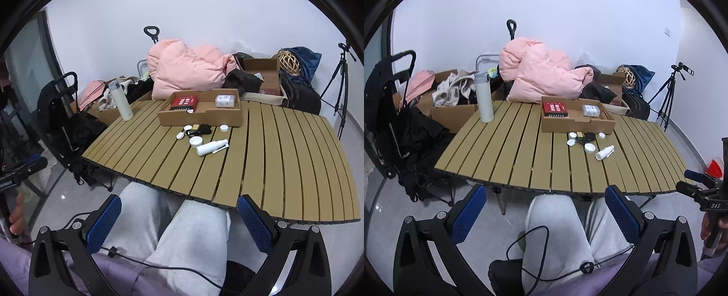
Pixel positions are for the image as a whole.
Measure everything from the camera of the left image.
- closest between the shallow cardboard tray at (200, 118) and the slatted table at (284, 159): The slatted table.
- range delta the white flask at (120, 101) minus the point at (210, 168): 25.5 cm.
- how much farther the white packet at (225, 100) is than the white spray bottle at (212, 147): 14.5 cm.
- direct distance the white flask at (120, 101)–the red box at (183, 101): 31.3 cm.
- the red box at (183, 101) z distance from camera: 61.6 cm.
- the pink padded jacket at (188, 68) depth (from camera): 60.4 cm.
